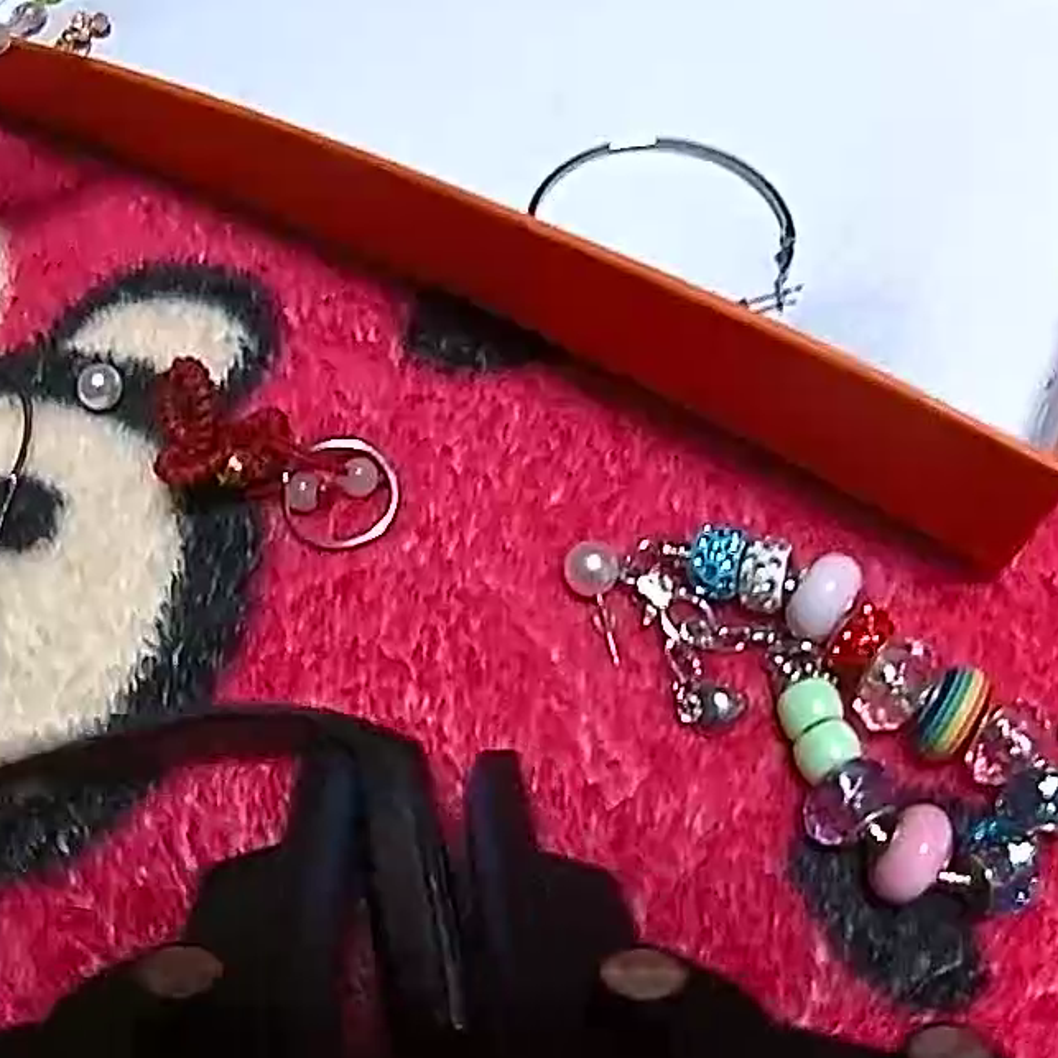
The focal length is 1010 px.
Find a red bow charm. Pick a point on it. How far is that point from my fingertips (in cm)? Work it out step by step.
Where the fingertips would meet: at (409, 788), depth ≈ 12.9 cm
Red bow charm: at (245, 451), depth ≈ 15.4 cm
Ahead = object depth - fingertip depth = 15.4 - 12.9 = 2.5 cm
Right of the fingertips ≈ -2.5 cm
Down from the fingertips ≈ -4.5 cm
Straight-line distance = √(ahead² + right² + down²) = √(2.5² + (-2.5)² + (-4.5)²) = 5.7 cm
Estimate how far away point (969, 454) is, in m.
0.116
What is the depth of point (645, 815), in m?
0.124
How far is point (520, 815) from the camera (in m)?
0.111
